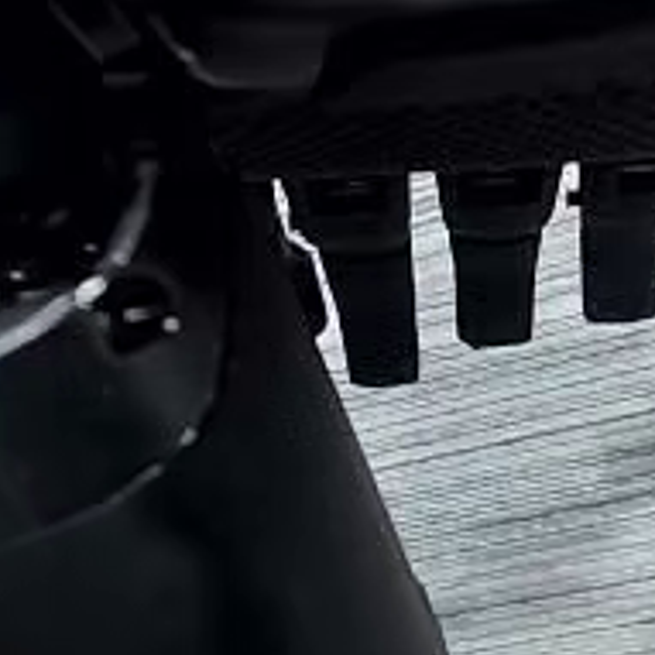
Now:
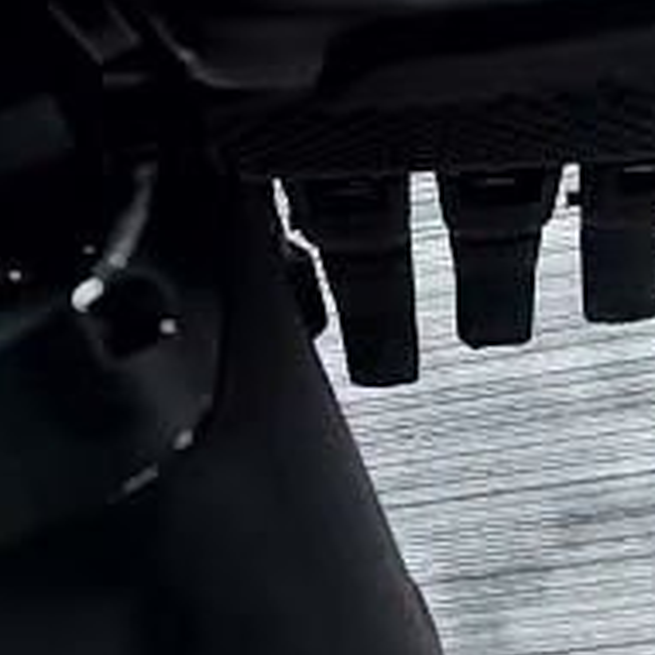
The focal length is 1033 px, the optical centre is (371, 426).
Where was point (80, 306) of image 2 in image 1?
on the gripper
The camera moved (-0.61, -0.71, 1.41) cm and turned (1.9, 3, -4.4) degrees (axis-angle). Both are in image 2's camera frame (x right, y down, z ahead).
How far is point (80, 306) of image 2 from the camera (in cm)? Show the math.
Match in image 1: it moves with the camera, so can't triangulate
Depth by eye: about 6.0 cm
